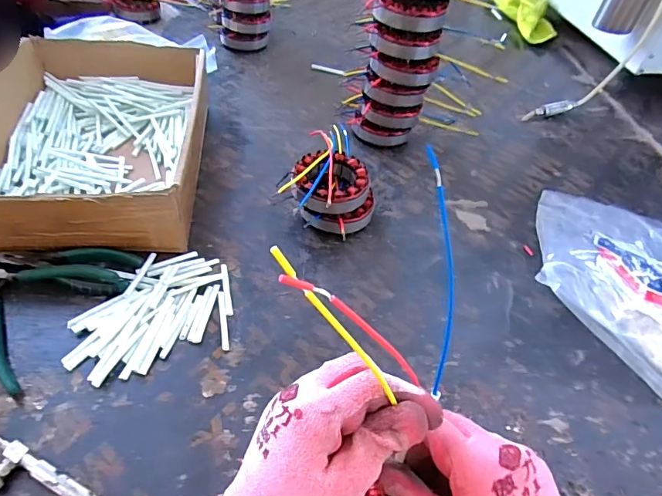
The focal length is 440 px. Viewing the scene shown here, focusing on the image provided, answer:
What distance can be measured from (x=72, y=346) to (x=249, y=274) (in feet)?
0.585

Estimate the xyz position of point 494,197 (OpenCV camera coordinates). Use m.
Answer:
(0.215, -0.068, 0.597)

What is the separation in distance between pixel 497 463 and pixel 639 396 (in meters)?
0.256

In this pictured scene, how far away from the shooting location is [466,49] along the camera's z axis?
2.905ft

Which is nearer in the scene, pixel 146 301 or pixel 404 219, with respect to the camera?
pixel 146 301

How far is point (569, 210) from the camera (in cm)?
58.5

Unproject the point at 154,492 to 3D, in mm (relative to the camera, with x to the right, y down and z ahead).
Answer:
(-131, 181, 312)

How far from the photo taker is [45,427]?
1.082 ft

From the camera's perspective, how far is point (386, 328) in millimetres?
434

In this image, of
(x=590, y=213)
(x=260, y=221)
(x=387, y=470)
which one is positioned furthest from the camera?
(x=590, y=213)

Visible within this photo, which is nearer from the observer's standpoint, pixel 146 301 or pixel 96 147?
pixel 146 301

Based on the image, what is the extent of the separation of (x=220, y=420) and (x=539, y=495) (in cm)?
23.2

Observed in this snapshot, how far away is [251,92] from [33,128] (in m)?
0.318

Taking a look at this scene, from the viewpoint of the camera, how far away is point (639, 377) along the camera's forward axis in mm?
424

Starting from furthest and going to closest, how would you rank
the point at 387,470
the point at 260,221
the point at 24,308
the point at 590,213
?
the point at 590,213, the point at 260,221, the point at 24,308, the point at 387,470

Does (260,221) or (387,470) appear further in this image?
(260,221)

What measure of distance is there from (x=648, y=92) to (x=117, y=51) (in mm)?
907

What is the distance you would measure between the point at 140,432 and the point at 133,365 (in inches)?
2.32

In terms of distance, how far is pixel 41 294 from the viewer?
39.9 cm

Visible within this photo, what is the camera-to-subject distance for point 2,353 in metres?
0.358

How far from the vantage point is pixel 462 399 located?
1.290ft

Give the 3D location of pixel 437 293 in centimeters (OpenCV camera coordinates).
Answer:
(11.0, 4.8, 46.8)

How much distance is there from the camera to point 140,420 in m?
0.344
